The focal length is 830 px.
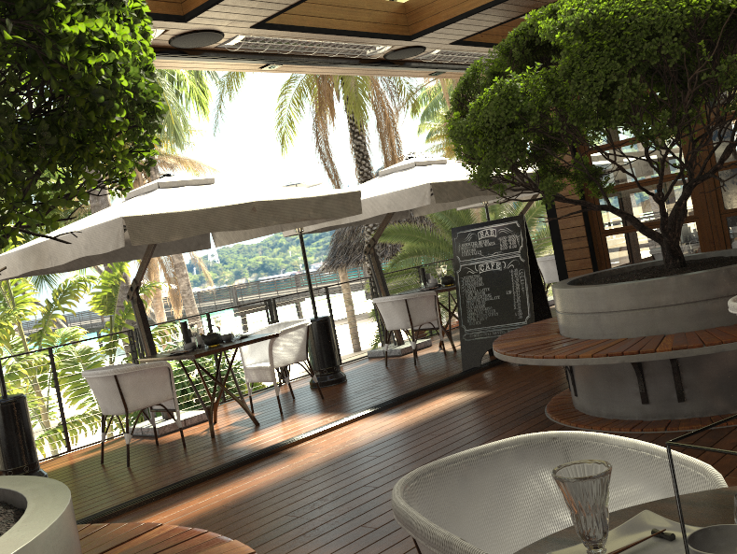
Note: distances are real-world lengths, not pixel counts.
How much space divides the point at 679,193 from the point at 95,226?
564 cm

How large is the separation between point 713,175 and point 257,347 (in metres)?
4.62

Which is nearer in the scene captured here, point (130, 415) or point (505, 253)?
point (505, 253)

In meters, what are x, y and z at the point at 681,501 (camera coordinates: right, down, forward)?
(0.59, 0.42, 1.58)

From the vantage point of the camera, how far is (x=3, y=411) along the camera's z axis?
20.9ft

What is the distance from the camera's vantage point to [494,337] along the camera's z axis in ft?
26.0

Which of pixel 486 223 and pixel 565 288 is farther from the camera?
pixel 486 223

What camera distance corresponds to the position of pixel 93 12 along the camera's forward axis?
1.57 m

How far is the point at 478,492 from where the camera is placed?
2.05 m

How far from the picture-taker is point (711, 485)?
5.65 feet

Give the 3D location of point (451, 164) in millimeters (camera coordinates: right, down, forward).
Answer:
(977, -1325, 9753)

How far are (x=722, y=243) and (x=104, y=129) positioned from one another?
24.7ft

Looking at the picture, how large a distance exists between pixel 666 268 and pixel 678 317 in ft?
2.16

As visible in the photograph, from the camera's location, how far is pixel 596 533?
1.12m

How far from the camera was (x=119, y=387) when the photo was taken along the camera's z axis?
6.54 m

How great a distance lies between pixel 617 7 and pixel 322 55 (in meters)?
2.84

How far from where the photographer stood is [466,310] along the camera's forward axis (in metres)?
8.12

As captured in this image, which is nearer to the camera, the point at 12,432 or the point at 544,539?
the point at 544,539

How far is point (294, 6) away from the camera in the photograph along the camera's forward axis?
533cm

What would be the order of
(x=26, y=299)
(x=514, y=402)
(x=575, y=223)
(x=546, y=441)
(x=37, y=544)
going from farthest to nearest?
(x=26, y=299), (x=575, y=223), (x=514, y=402), (x=546, y=441), (x=37, y=544)

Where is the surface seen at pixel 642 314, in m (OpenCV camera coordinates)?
(1.62, 0.22, 4.90)

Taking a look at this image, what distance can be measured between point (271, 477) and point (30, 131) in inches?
163

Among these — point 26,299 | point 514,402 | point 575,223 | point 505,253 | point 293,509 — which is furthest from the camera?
point 26,299
